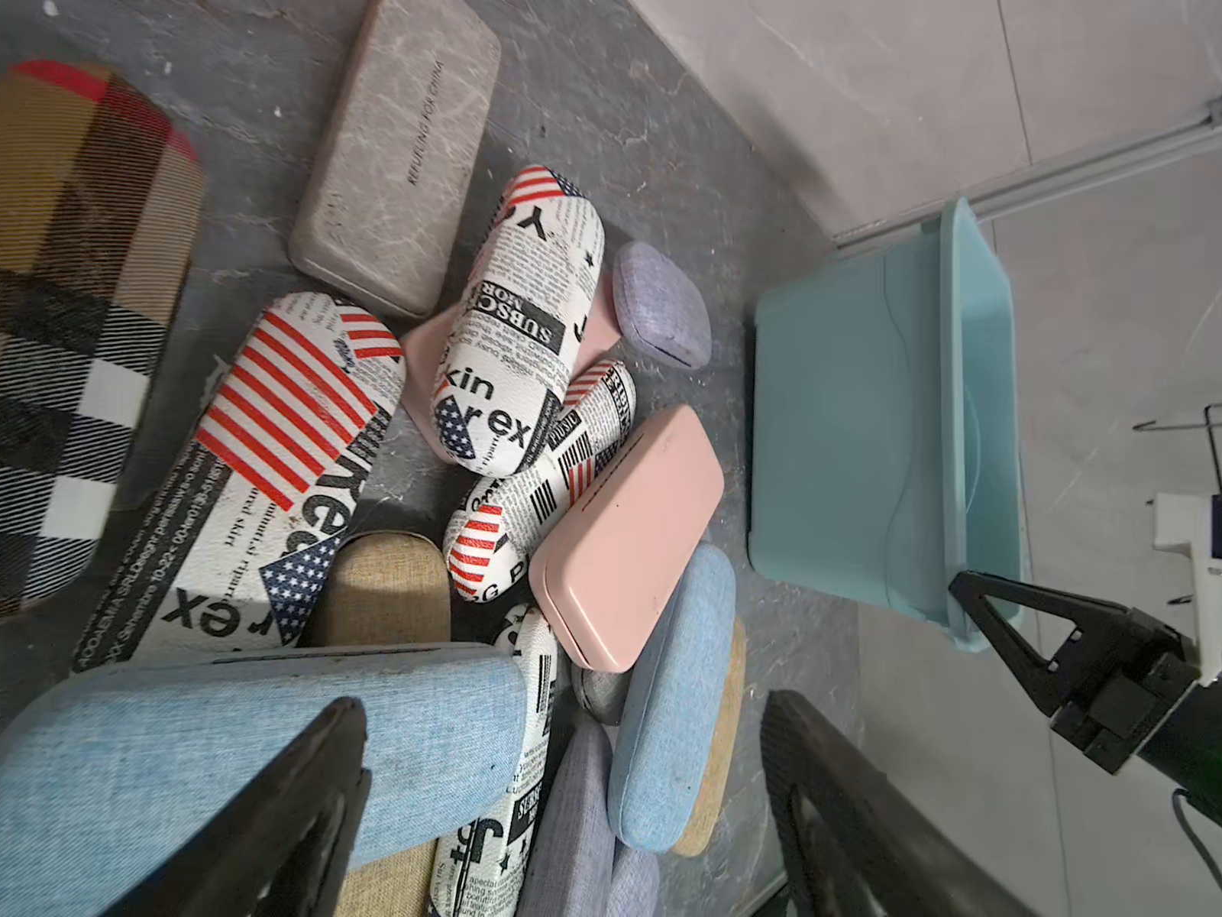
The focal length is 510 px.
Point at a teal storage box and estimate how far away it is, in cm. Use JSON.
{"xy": [887, 466], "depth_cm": 39.0}
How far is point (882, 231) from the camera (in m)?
0.77
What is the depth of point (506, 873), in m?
0.22
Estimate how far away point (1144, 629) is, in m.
0.27
